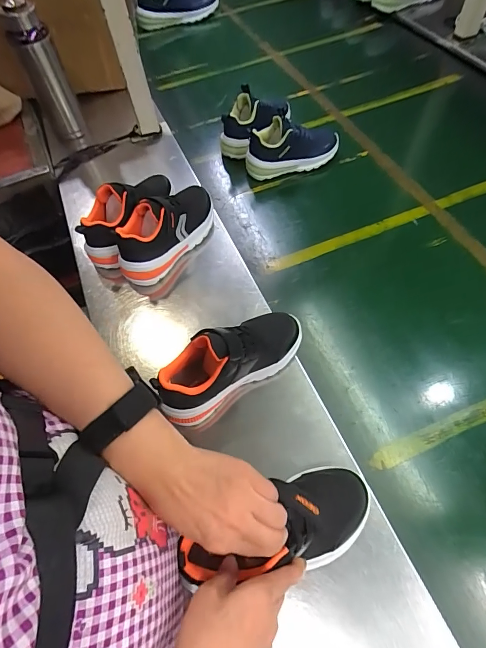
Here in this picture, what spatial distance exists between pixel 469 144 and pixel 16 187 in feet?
3.95

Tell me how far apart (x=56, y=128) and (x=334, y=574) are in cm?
95.4

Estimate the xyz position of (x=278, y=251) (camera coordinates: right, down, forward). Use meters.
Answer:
(0.064, -0.132, 0.666)

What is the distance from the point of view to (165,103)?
0.97m

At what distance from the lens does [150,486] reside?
289 mm

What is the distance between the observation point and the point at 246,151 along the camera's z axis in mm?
800

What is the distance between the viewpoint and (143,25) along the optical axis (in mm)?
1134

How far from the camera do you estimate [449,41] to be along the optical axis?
98.6 centimetres

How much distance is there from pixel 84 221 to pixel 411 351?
54.5 cm

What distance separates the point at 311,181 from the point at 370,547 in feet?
2.20

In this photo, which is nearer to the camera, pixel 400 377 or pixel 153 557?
pixel 153 557

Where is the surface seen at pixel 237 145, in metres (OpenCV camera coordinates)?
(-0.011, -0.384, 0.788)

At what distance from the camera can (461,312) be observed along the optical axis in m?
0.58

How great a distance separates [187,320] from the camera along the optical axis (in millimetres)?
581

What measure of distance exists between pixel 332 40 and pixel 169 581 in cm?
145.4

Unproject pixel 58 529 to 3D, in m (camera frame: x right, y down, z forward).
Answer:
(-0.113, 0.126, 0.224)

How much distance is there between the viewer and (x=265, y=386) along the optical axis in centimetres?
51.1

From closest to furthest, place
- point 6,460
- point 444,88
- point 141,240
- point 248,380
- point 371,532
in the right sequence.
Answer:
1. point 6,460
2. point 371,532
3. point 248,380
4. point 141,240
5. point 444,88

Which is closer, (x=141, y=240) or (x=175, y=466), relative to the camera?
(x=175, y=466)

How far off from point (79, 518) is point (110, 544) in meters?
0.03

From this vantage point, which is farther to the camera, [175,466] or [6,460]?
[175,466]

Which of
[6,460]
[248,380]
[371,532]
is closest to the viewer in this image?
[6,460]

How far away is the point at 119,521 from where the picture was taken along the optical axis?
253 millimetres
